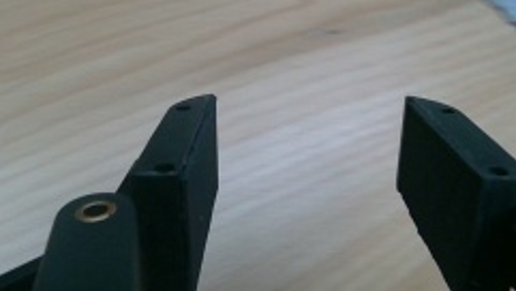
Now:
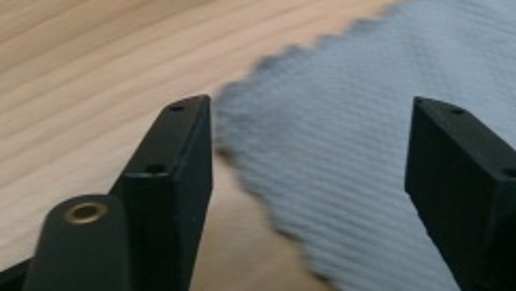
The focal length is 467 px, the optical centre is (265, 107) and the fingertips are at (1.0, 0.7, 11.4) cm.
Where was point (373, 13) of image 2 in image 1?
[432, 73]
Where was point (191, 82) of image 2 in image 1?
[287, 115]
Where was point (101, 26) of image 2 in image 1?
[218, 63]
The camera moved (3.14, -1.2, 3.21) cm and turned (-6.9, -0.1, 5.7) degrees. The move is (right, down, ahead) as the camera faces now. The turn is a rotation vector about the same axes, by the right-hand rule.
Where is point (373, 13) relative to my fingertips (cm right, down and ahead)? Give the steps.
Match in image 1: (432, 73)
Lens distortion: small
Without the rotation = (432, 73) rotated by (6.9, 0.1, -5.7) degrees = (429, -1)
Disparity in x = 429 − 373 = 56 px
Pixels from centre = 429 − 265 = 164 px
Depth = (focal length × move right − pixels from centre × move ahead) ÷ disparity = (467 × 3.14 − 164 × 3.21) ÷ 56 = (1466.38 − 526.44) ÷ 56 = 939.94 ÷ 56 = 16.8 cm
Right of the camera = (x − centre x) × depth ÷ focal length = (373 − 265) × 16.8 ÷ 467 = 3.9 cm
Down from the camera = (y − centre y) × depth ÷ focal length = (13 − 107) × 16.8 ÷ 467 = -3.4 cm
Offset = (right, down, depth) − fingertips = (3.9, -3.4, 16.8) − (1.0, 0.7, 11.4) = (2.9, -4.1, 5.4) cm
Is that point where the fingertips would close? no
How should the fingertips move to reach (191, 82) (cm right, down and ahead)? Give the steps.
Match in image 1: (287, 115)
Lens distortion: small
Without the rotation = (287, 115) rotated by (6.9, 0.1, -5.7) degrees = (286, 56)
Disparity in x = 286 − 191 = 95 px
Pixels from centre = 286 − 265 = 21 px
Depth = (focal length × move right − pixels from centre × move ahead) ÷ disparity = (467 × 3.14 − 21 × 3.21) ÷ 95 = (1466.38 − 67.41) ÷ 95 = 1398.97 ÷ 95 = 14.7 cm
Right of the camera = (x − centre x) × depth ÷ focal length = (191 − 265) × 14.7 ÷ 467 = -2.3 cm
Down from the camera = (y − centre y) × depth ÷ focal length = (82 − 107) × 14.7 ÷ 467 = -0.8 cm
Offset = (right, down, depth) − fingertips = (-2.3, -0.8, 14.7) − (1.0, 0.7, 11.4) = (-3.3, -1.5, 3.3) cm
Is that point where the fingertips would close? no
